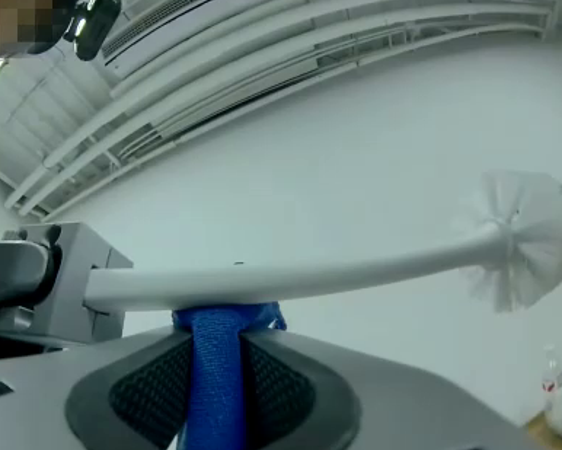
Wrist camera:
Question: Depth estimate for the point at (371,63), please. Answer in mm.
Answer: 1397

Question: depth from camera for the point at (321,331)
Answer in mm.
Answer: 686

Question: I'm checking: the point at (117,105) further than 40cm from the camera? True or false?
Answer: True.

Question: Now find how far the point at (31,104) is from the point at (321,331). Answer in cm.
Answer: 243.8

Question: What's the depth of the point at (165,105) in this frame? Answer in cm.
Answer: 114.1

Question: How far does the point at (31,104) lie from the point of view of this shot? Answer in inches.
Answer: 34.0

